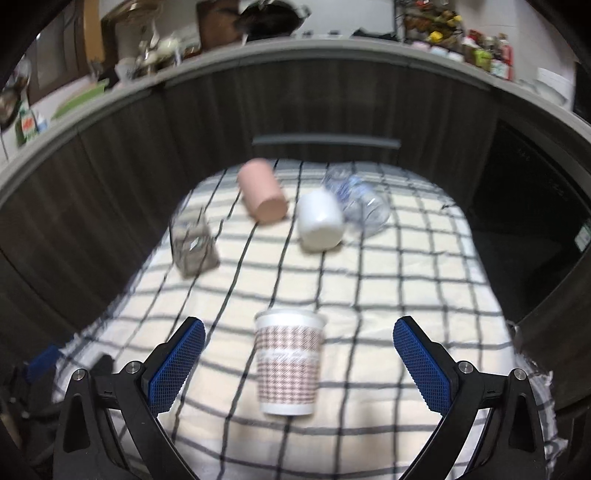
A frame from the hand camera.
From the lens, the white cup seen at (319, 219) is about 0.297 metres away.
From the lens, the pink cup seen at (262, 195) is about 0.348 metres away.
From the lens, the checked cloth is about 0.289 metres away.
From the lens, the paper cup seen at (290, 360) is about 0.177 metres away.
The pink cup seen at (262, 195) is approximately 0.069 metres in width.
